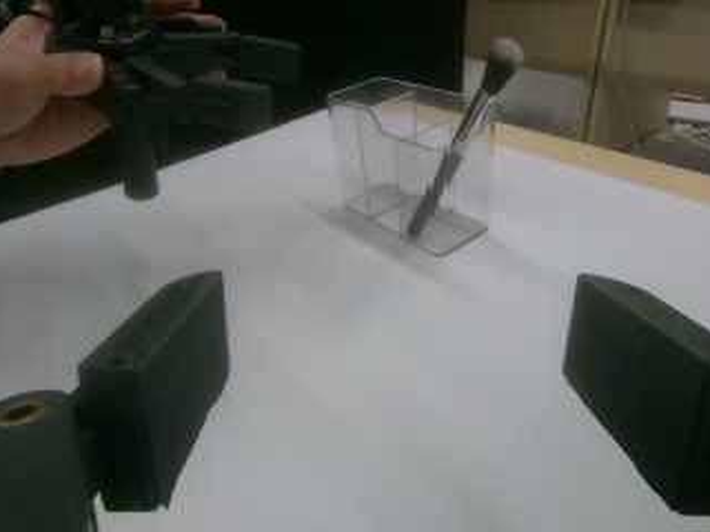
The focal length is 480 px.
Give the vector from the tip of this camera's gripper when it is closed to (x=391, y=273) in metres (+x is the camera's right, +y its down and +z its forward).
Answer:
(0.018, -0.001, 0.244)

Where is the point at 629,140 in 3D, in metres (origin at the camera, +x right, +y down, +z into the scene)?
(1.061, -0.485, 1.858)

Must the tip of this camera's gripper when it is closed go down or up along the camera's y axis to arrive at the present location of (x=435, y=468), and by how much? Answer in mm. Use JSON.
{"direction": "down", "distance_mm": 91}

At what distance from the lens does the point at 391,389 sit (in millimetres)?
271

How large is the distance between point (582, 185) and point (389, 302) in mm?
224

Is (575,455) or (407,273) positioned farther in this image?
(407,273)

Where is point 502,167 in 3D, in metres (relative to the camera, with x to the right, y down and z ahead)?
(0.144, -0.096, 0.470)

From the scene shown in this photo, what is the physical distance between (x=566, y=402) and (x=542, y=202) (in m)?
0.209

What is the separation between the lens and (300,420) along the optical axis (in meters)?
0.262

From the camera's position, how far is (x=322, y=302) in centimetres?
33.9

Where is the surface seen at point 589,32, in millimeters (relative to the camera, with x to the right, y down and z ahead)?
(761, -761, 1556)

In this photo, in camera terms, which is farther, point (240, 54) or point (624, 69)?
point (624, 69)

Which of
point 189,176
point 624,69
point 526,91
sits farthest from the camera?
point 526,91

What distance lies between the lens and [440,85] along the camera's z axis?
54.24 inches

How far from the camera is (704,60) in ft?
4.524

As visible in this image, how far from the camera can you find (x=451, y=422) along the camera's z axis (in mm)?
250

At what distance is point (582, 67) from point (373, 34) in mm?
887

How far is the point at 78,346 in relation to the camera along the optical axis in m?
0.328

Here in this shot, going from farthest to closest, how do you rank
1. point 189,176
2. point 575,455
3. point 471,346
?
1. point 189,176
2. point 471,346
3. point 575,455

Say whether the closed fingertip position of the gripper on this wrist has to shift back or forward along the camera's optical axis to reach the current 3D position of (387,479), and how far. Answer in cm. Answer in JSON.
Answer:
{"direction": "forward", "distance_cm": 11.6}

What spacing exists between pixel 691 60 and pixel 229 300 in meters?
1.632

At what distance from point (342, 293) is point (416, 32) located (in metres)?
1.103

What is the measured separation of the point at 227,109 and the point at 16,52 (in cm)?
11.8

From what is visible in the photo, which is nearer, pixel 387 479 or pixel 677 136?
pixel 387 479

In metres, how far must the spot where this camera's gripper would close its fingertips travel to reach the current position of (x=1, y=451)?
0.078

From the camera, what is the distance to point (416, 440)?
24.4 cm

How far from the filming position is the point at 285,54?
1.038 feet
